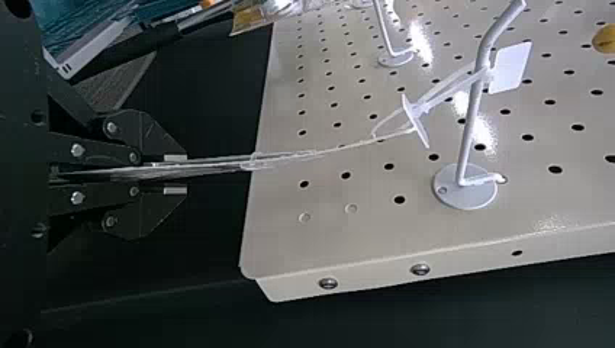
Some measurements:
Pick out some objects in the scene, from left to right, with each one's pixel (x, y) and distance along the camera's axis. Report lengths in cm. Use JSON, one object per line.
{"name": "white perforated metal board", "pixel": [358, 218], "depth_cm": 18.9}
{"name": "white metal hook", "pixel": [390, 58], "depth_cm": 30.9}
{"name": "white metal hook", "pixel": [463, 184], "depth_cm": 18.1}
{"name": "white plastic tag", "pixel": [509, 67], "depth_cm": 12.9}

